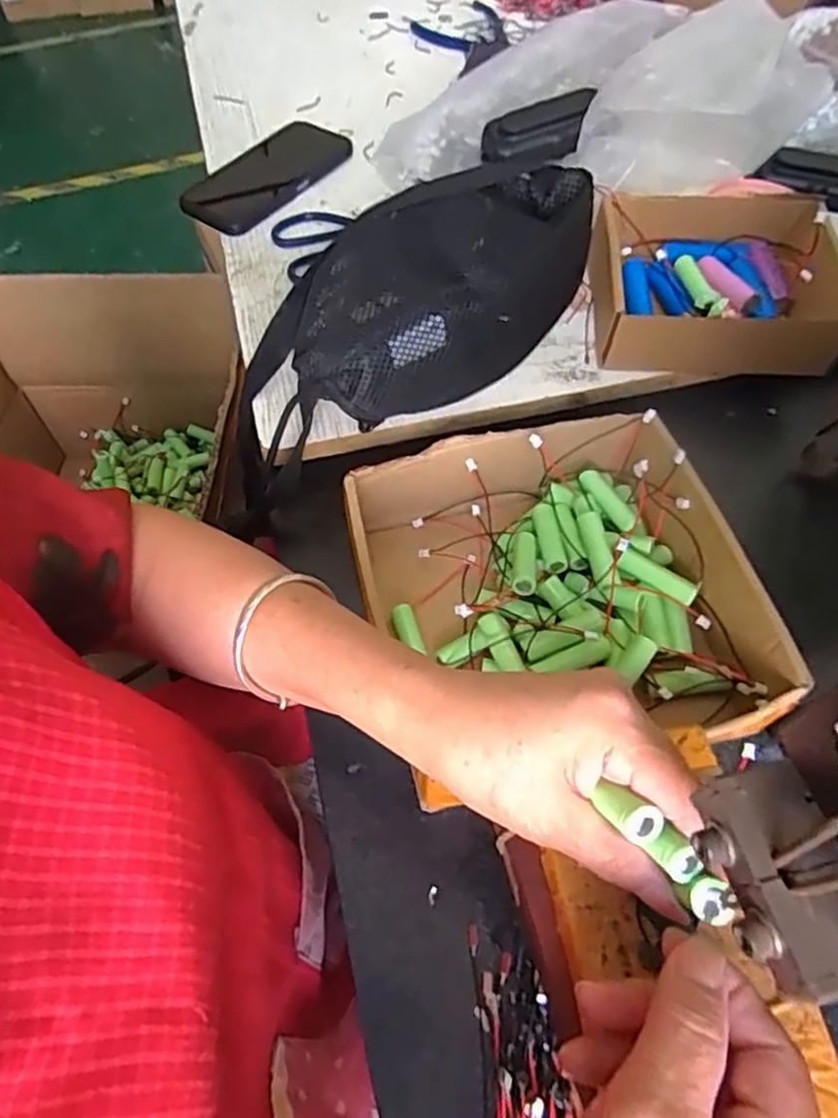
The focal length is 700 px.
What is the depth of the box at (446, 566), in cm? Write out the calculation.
Edges: (359, 584), (763, 584)
Real span across the view ≈ 24.2 cm
Span in the image = 763 − 359 = 404 px
Distance from the camera = focal length × real span / span in the image = 700 × 24.2 / 404 = 41.9 cm
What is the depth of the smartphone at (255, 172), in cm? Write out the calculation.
Edges: (198, 221), (334, 132)
Real span across the view ≈ 15.3 cm
Span in the image = √((334 − 198)² + (221 − 132)²) = 163 px
Distance from the camera = focal length × real span / span in the image = 700 × 15.3 / 163 = 65.7 cm
